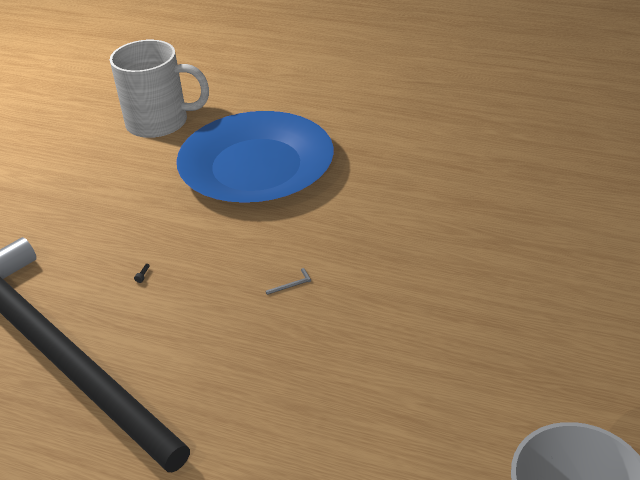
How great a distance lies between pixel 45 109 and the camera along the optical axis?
1102 mm

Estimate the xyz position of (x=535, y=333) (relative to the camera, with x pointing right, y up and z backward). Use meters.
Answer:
(0.194, -0.084, -0.767)

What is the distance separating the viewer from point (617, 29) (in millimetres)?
1185

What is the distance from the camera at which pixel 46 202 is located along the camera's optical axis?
0.952m

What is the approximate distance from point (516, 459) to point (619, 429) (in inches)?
7.26

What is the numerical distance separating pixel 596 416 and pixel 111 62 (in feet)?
2.174

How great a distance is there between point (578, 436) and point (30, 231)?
0.613 metres

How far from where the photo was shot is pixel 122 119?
42.30 inches

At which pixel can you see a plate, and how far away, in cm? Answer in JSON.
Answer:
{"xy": [254, 156], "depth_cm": 99.1}

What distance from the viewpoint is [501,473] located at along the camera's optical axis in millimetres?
660

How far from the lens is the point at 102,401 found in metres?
0.707

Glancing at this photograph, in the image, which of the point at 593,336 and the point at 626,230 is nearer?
the point at 593,336

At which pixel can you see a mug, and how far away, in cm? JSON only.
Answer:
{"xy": [153, 87], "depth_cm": 99.7}

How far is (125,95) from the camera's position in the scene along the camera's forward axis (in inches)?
39.71

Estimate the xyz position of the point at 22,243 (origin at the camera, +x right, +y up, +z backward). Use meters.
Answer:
(-0.301, -0.004, -0.859)

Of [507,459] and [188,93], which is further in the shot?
[188,93]

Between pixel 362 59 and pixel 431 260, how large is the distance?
1.354ft

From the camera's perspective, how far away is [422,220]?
0.895m

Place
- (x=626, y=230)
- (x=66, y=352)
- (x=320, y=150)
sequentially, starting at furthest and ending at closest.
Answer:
(x=320, y=150) > (x=626, y=230) > (x=66, y=352)
